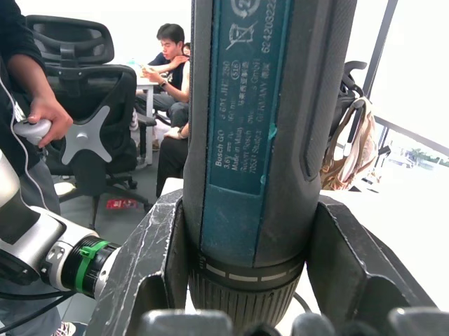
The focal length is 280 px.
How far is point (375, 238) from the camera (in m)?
0.063
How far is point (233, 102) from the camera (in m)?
0.058
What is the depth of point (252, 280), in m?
0.073
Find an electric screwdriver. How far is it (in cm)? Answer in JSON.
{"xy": [269, 57], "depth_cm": 5.5}
